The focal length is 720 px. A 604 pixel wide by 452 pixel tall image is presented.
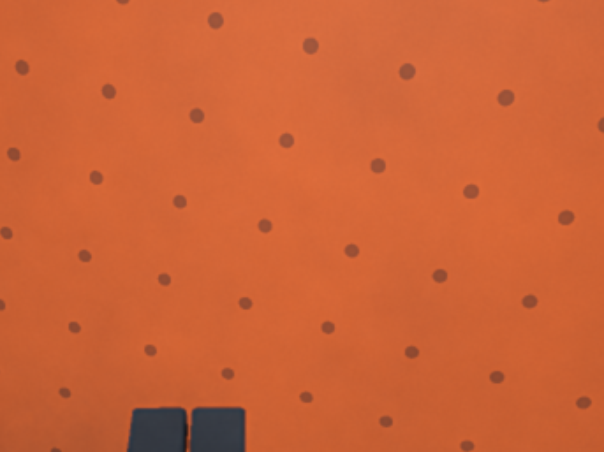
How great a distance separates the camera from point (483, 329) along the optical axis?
0.274 metres

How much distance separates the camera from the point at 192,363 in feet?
0.969

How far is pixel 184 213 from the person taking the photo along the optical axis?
0.899 ft

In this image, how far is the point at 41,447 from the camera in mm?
320

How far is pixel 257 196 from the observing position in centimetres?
26.8

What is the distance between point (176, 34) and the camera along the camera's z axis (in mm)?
252

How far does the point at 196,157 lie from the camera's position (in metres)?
0.266
